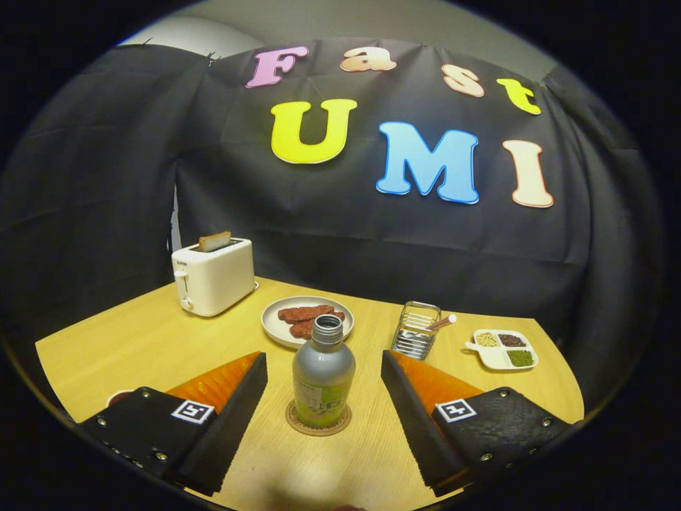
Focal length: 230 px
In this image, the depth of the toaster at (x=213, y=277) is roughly 472 mm.
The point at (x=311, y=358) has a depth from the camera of 171 mm.
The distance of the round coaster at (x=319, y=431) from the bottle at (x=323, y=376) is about 131 mm.
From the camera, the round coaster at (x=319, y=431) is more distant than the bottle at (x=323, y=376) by 33 mm.
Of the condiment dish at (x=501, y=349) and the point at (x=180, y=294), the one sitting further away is the point at (x=180, y=294).
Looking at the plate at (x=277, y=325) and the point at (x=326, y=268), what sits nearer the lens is the plate at (x=277, y=325).
